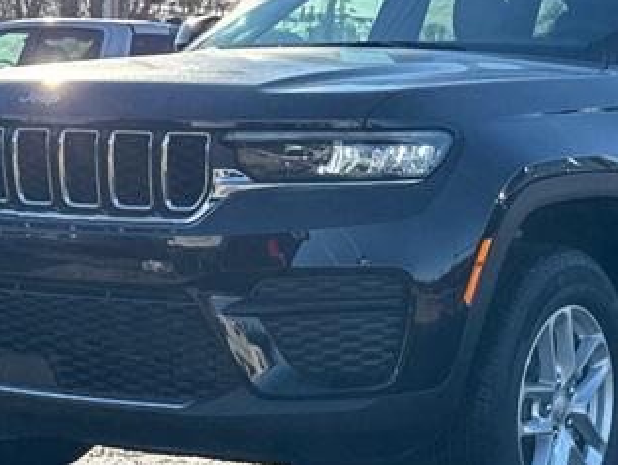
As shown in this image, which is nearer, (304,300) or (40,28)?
(304,300)

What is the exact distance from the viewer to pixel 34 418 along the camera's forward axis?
3874mm

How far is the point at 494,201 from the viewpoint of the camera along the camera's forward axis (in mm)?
3797

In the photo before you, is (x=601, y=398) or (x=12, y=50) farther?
(x=12, y=50)

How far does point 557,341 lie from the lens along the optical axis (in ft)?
14.0

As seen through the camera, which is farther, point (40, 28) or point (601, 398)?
point (40, 28)

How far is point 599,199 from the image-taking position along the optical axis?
4.32 m

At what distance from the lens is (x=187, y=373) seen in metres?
3.65

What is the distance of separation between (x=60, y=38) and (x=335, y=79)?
29.3 ft

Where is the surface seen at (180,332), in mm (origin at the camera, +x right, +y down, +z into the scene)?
(-295, 228, 3641)

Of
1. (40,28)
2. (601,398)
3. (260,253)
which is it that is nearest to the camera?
(260,253)

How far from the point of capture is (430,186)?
369cm

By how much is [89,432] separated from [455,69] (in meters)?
1.36

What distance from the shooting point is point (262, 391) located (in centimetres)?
360

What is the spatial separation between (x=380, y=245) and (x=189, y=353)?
50 cm

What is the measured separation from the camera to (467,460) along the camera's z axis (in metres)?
3.88

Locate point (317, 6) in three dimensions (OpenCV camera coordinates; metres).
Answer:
(0.03, -0.78, 5.47)

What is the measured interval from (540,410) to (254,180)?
43.5 inches

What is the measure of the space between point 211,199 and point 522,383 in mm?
956

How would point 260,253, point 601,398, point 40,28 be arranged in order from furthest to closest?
point 40,28
point 601,398
point 260,253

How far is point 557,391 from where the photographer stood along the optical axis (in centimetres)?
426

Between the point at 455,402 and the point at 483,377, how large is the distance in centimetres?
14

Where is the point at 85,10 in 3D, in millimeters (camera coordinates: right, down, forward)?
(-7523, -7474, 53535)
